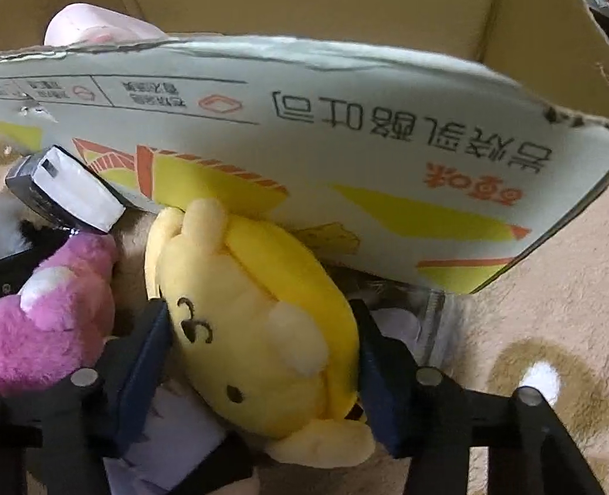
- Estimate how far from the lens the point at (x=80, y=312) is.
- 3.4 in
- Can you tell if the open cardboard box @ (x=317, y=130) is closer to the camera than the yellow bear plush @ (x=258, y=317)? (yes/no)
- yes
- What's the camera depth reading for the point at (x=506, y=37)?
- 5.1 in
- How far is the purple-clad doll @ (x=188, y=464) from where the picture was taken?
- 3.4 in
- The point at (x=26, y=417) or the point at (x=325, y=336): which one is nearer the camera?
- the point at (x=26, y=417)
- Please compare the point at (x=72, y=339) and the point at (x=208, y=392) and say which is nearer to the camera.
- the point at (x=72, y=339)
